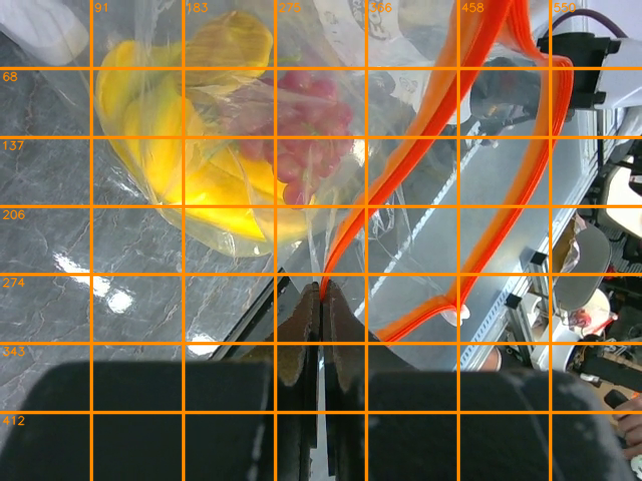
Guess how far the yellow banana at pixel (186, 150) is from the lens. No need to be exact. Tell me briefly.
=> Looks like 25 cm.
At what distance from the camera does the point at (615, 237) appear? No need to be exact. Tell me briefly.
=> Roughly 314 cm.
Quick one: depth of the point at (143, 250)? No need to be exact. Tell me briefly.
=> Roughly 30 cm from the viewpoint.
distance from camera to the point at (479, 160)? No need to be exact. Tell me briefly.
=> Approximately 57 cm.
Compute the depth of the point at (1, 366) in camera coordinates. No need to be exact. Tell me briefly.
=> 26 cm from the camera.
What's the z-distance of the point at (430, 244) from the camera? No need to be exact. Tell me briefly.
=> Estimated at 55 cm.
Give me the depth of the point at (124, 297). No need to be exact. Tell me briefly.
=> Estimated at 30 cm.
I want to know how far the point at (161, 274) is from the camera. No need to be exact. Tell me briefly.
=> Looks like 31 cm.
